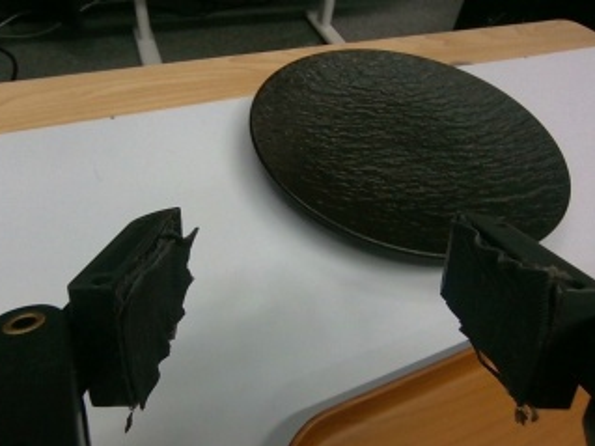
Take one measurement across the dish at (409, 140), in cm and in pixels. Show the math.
Actual span ~ 20.4 cm
Edge pixels: (250, 109), (567, 200)
Span in pixels = sqrt((567 - 250)**2 + (200 - 109)**2) = 330 px
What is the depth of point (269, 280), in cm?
21.2
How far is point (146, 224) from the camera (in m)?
0.091
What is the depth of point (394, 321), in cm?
20.4
